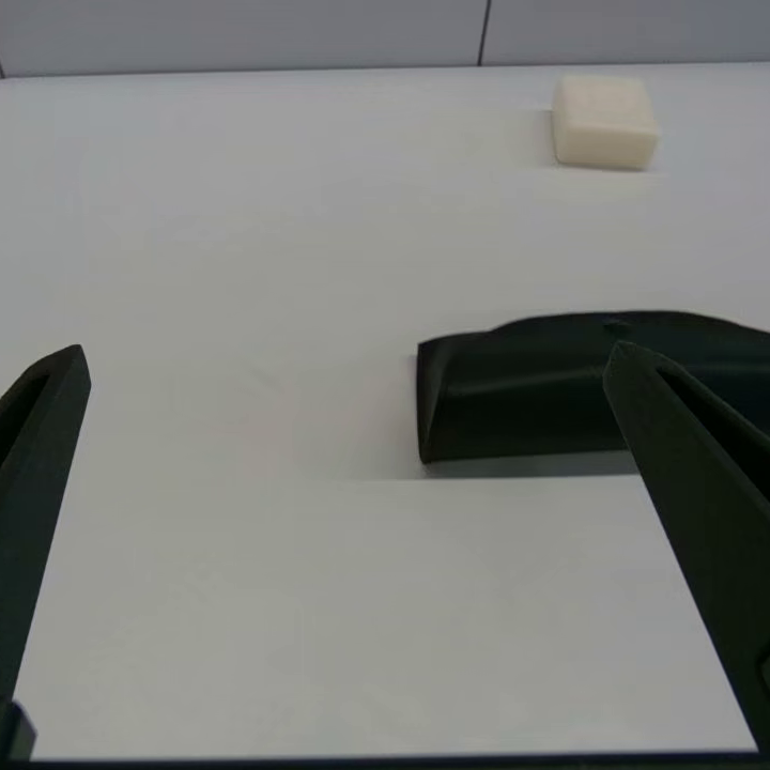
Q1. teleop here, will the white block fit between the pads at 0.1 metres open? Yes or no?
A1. yes

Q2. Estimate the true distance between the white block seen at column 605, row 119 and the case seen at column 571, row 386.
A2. 0.260 metres

